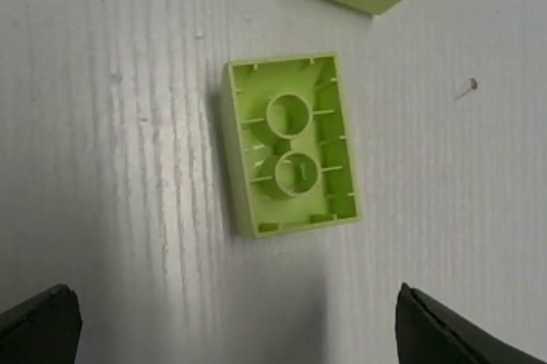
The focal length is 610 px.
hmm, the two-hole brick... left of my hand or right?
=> It's right for the two-hole brick.
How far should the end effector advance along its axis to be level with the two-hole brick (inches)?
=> 1.8 inches ahead.
